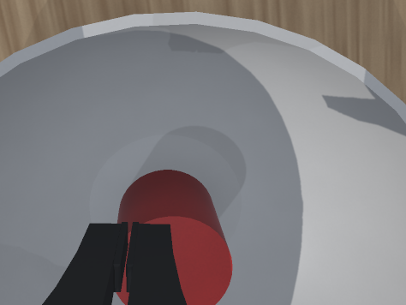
Gripper-to-cylinder alignment offset, please. Use cm. Use signs: + is right and up. -> (1.6, -3.4)
If we only count the gripper's forward direction, how far is the cylinder from the fingertips, in cm? -> 5.7
